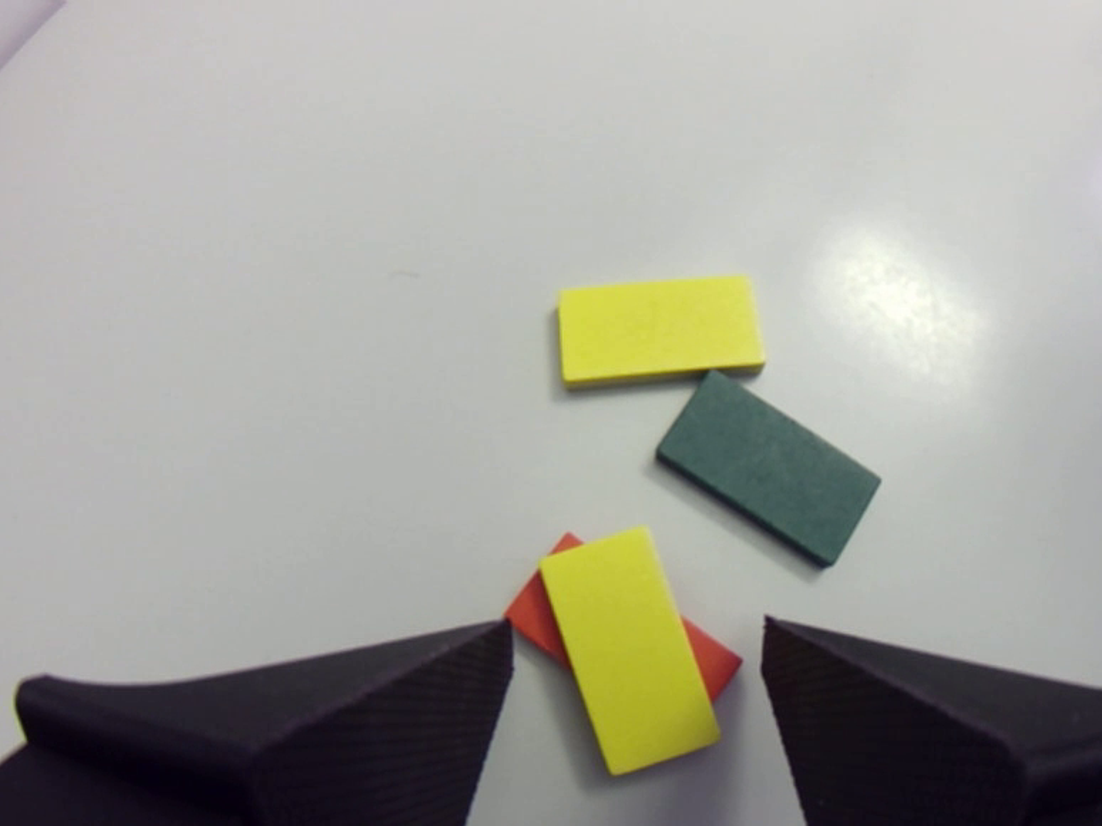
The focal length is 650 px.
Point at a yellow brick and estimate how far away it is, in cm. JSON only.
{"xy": [631, 671], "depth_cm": 11.1}
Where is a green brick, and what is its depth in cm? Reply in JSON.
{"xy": [769, 467], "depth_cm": 12.5}
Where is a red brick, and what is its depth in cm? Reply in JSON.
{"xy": [534, 615], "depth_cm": 11.9}
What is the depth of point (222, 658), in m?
0.121
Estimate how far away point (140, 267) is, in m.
0.146
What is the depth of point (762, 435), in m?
0.127
